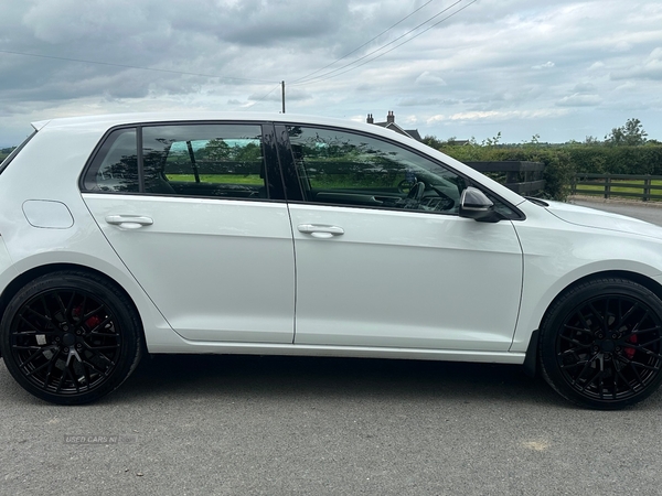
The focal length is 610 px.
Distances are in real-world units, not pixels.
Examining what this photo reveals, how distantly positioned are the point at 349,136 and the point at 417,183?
1.71 ft

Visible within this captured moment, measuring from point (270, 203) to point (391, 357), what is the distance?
1187 millimetres

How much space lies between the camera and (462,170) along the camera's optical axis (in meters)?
3.76

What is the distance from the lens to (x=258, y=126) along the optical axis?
3.80 m

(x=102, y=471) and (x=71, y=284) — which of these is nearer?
(x=102, y=471)

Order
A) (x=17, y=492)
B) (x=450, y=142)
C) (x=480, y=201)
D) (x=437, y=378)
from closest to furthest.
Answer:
(x=17, y=492)
(x=480, y=201)
(x=437, y=378)
(x=450, y=142)

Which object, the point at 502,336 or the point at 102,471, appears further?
the point at 502,336

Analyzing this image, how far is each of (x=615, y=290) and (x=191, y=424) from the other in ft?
8.49

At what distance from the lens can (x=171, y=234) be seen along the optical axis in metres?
3.61

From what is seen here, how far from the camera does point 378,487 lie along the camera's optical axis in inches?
112

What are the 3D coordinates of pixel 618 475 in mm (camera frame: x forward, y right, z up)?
(2971, 1394, -1105)

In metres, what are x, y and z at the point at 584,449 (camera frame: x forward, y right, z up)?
(3.24, 1.34, -1.07)

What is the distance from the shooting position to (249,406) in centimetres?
377

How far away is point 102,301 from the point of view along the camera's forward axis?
11.9ft

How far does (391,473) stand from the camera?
9.75ft

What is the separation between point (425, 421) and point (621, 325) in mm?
1314

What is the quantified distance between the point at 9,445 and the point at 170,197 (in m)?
1.60

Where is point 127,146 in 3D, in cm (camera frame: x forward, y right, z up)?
(378, -125, 63)

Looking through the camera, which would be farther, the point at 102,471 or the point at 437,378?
the point at 437,378

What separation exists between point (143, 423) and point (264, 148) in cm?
177

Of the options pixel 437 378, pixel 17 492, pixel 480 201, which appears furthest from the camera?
pixel 437 378

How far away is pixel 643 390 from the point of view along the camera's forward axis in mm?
3689

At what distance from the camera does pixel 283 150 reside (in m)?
3.76
